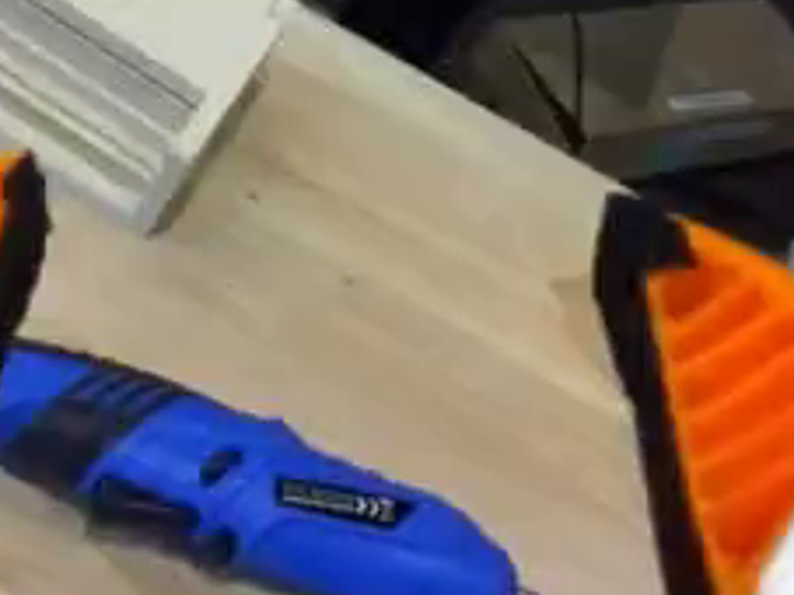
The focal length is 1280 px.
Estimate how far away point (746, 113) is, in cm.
205.3
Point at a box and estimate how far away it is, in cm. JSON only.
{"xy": [22, 36], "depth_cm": 49.5}
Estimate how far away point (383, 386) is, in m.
0.509
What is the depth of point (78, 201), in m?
0.501
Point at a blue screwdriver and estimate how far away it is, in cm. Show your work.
Position in the image: (253, 491)
Edge pixels: (246, 581), (300, 437)
Apparent size = √((300 - 246)² + (581 - 437)²) = 154 px
Actual size ≈ 4.9 cm
Depth = focal length × actual size / apparent size = 1280 × 4.9 / 154 = 40.7 cm
